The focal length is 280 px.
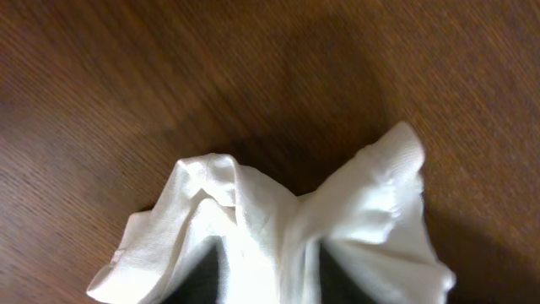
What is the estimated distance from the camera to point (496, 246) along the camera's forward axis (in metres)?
0.162

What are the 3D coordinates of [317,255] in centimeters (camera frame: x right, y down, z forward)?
(1.3, 2.8, 7.6)

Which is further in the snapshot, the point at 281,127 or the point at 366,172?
the point at 281,127

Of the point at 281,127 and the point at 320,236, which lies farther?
the point at 281,127

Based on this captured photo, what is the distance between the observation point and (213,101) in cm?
13.0

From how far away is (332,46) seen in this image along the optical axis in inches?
5.07

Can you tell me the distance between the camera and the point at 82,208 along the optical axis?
13.6cm

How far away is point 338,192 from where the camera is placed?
11.3 centimetres

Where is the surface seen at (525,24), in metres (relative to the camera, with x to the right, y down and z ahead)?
(0.126, -0.063, 0.135)

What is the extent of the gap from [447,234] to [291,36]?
14.1 centimetres

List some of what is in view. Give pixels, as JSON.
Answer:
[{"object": "white garment", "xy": [278, 211]}]

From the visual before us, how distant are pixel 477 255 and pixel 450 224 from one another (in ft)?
0.099

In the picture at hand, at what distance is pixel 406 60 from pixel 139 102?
0.426ft

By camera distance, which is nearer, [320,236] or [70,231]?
[320,236]

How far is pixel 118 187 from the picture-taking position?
0.136 meters

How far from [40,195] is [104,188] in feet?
0.101

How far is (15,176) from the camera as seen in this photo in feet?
0.426

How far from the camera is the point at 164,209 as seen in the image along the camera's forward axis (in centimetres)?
12.2
